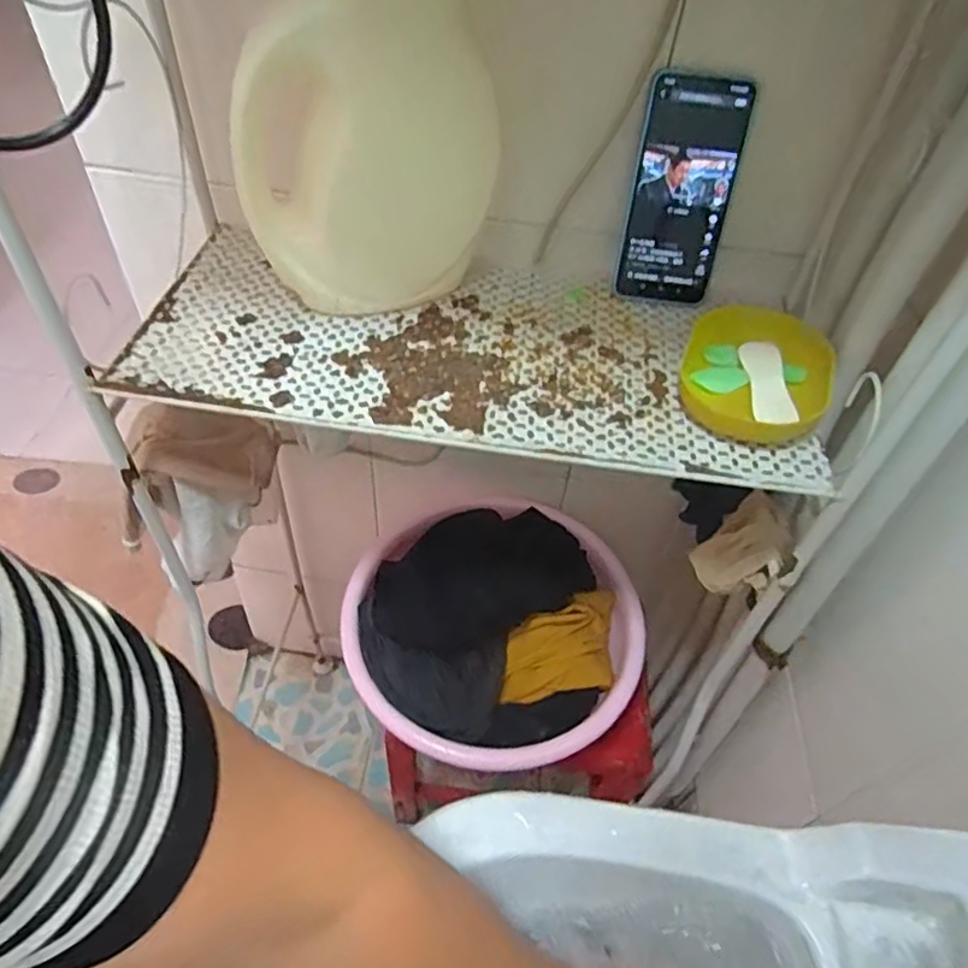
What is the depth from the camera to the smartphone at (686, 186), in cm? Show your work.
Edges: (706, 73), (665, 301)
Physical size parallel to the image plane: about 19.3 cm
Size in the image = sqrt((706 - 665)^2 + (301 - 73)^2) = 232 px
Focal length: about 690 px
Distance = focal length * physical size / size in the image = 690 * 19.3 / 232 = 57.4 cm
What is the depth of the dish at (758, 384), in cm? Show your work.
Edges: (679, 375), (834, 375)
Physical size parallel to the image plane: about 11.6 cm
Size in the image = 834 - 679 = 155 px
Distance = focal length * physical size / size in the image = 690 * 11.6 / 155 = 51.6 cm
